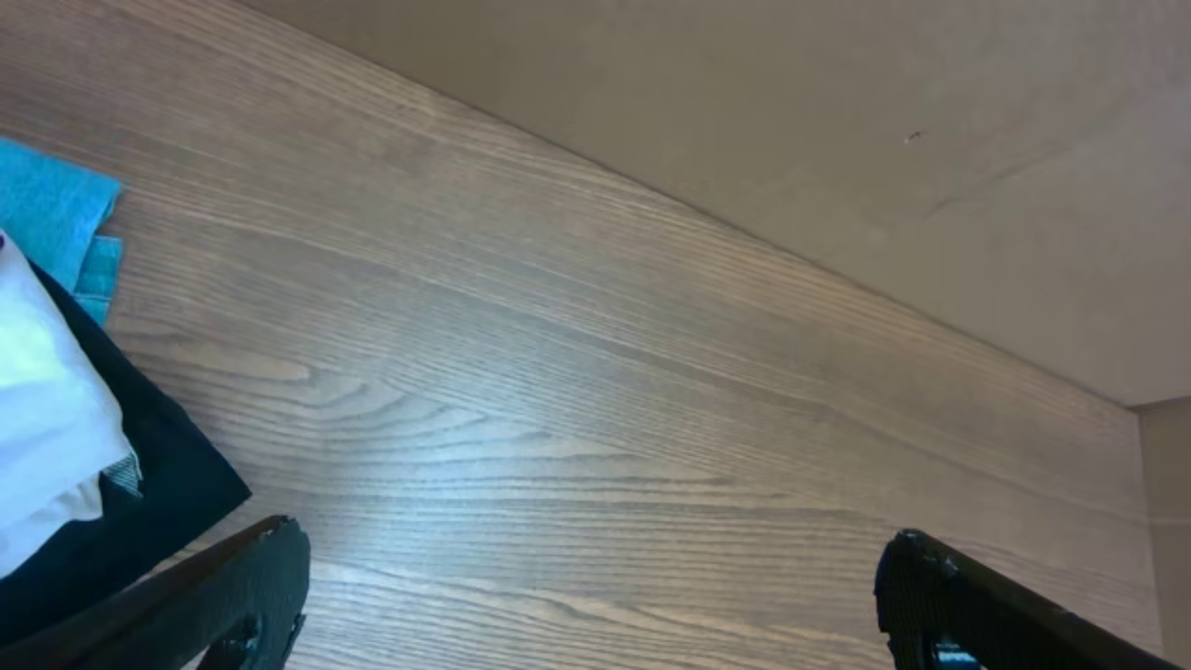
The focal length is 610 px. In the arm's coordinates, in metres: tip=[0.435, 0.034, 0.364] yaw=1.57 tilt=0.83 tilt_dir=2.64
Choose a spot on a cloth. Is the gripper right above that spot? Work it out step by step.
Cloth: at (64, 440)
Where the gripper would land: (344, 503)
Error right in the image ≈ -0.135 m
Error up in the image ≈ 0.030 m
Image right, in the arm's axes = (cos(yaw), sin(yaw)) = (cos(1.57), sin(1.57)) = (0.001, 1.000)
Image up, in the arm's axes = (-sin(yaw), cos(yaw)) = (-1.000, 0.001)
Move = error right × image right + error up × image up = -0.135 × (0.001, 1.000) + 0.030 × (-1.000, 0.001) = (-0.030, -0.135) m
Target = tip + move = (0.435, 0.034) + (-0.030, -0.135) = (0.405, -0.101) m
Length of the move = √((-0.030)² + (-0.135)²) = 0.138 m
Lined up (within 0.02 m)? 0.138 ≥ 0.02, so no
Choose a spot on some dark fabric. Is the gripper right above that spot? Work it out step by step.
Dark fabric: at (101, 551)
Where the gripper would land: (344, 503)
Error right in the image ≈ -0.125 m
Error up in the image ≈ -0.026 m
Image right, in the arm's axes = (cos(yaw), sin(yaw)) = (cos(1.57), sin(1.57)) = (0.001, 1.000)
Image up, in the arm's axes = (-sin(yaw), cos(yaw)) = (-1.000, 0.001)
Move = error right × image right + error up × image up = -0.125 × (0.001, 1.000) + (-0.026) × (-1.000, 0.001) = (0.026, -0.125) m
Target = tip + move = (0.435, 0.034) + (0.026, -0.125) = (0.461, -0.091) m
Length of the move = √(0.026² + (-0.125)²) = 0.128 m
Lined up (within 0.02 m)? 0.128 ≥ 0.02, so no
